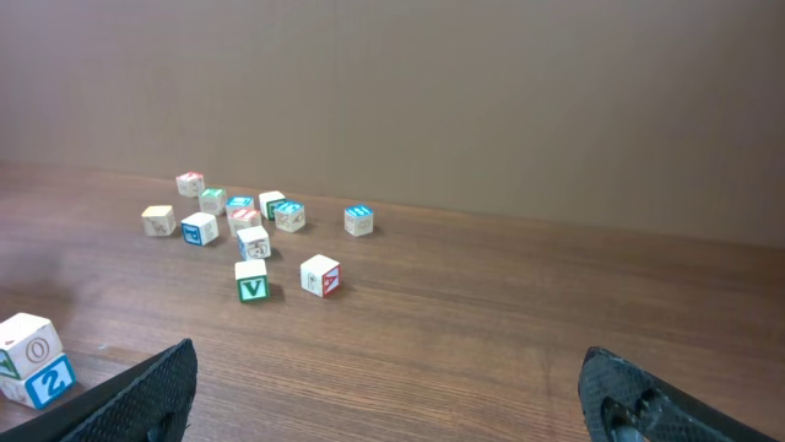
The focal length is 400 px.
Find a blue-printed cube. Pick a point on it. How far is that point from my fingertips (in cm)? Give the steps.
Where the fingertips would meet: pixel (387, 365), depth ≈ 9.5 cm
Blue-printed cube: pixel (200, 225), depth ≈ 48.8 cm
Ahead = object depth − fingertip depth = 48.8 − 9.5 = 39.3 cm
Right of the fingertips ≈ -23.1 cm
Down from the fingertips ≈ -2.8 cm
Total distance = √(ahead² + right² + down²) = √(39.3² + (-23.1)² + (-2.8)²) = 45.7 cm
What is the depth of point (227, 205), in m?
0.539
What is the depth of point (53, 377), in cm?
28.9
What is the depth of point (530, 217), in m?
0.598
